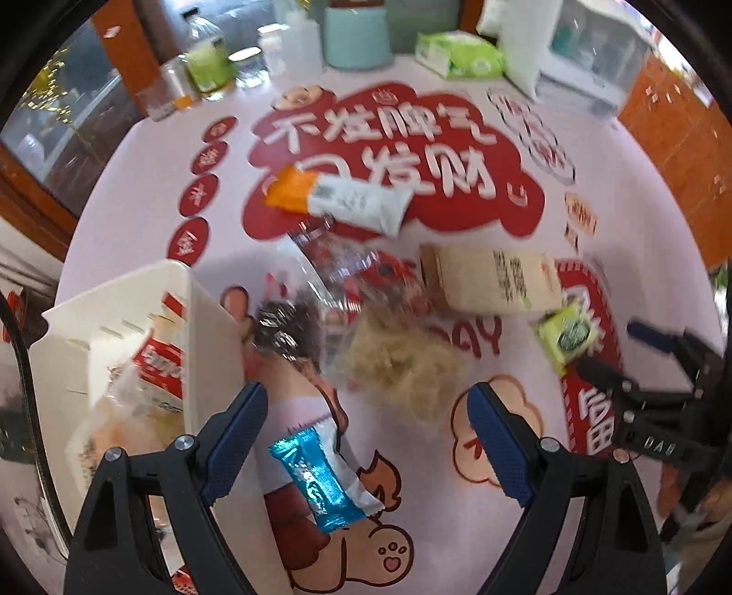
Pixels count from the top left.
**Question:** How far apart, point to point, are the white plastic bin @ (x=201, y=320) and pixel (x=236, y=368) (centimeters)?
**Answer:** Roughly 6 centimeters.

**Question:** Checking: how far is the white plastic bin @ (x=201, y=320) from my camera right now (centimeters)?
**Answer:** Roughly 14 centimeters.

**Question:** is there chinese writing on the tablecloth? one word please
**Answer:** yes

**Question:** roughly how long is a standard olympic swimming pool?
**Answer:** an olympic swimming pool is 50 metres long.

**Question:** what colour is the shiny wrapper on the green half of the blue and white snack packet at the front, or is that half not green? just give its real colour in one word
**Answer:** blue

**Question:** How far is pixel (x=585, y=420) from me, looking through this camera (centimeters)?
**Answer:** Roughly 18 centimeters.

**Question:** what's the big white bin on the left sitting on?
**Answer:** it's sitting on the table, on top of the printed tablecloth.

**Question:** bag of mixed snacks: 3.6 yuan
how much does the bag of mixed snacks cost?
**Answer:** the bag of mixed snacks costs 3.6 yuan.

